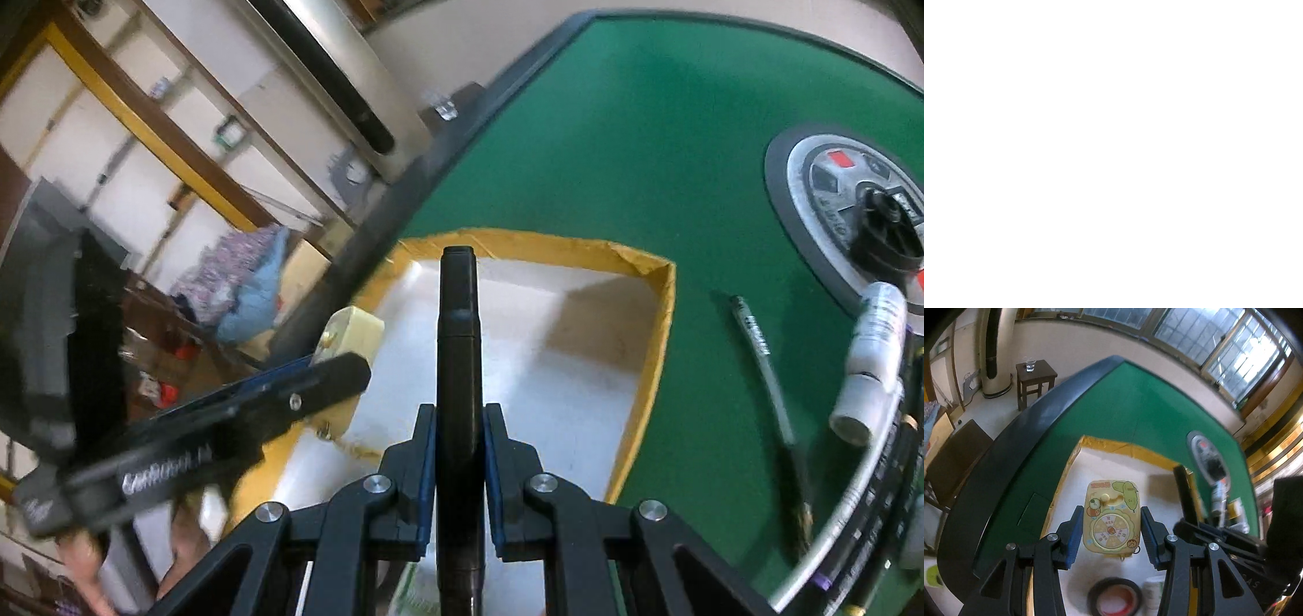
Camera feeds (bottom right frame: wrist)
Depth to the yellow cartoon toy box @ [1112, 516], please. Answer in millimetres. around 100 mm
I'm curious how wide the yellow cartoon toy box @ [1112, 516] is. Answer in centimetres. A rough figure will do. around 4 cm
